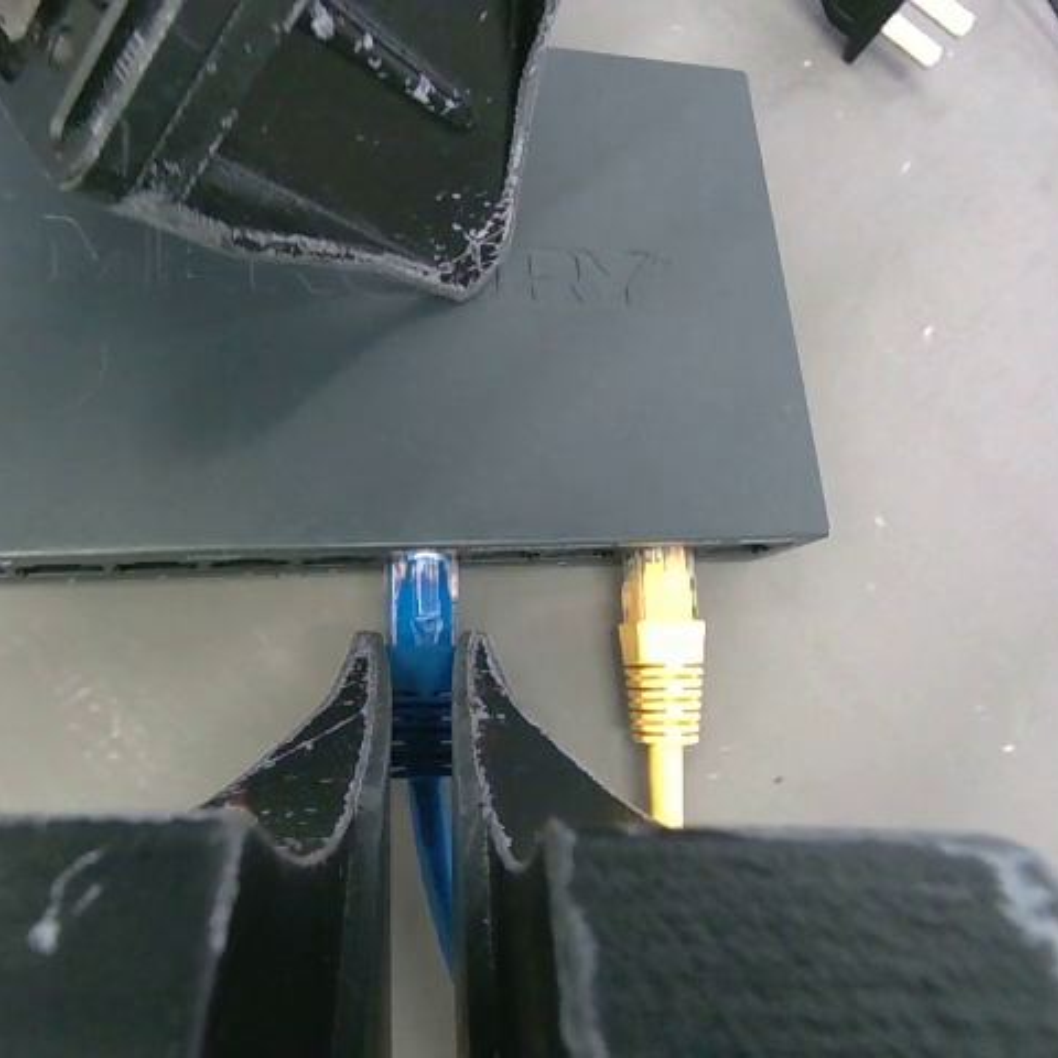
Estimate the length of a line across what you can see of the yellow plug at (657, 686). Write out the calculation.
Real size ≈ 1.3 cm
Edges: (627, 686), (702, 686)
Apparent size = 702 − 627 = 75 px
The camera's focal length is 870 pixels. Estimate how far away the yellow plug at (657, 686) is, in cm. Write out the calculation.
Depth = focal length × real size ÷ apparent size = 870 × 1.3 ÷ 75 = 15.1 cm
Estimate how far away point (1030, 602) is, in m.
0.194
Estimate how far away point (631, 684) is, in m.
0.160
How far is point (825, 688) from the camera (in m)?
0.176
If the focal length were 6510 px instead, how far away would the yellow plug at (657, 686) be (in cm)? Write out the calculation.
Depth = focal length × real size ÷ apparent size = 6510 × 1.3 ÷ 75 = 112.8 cm
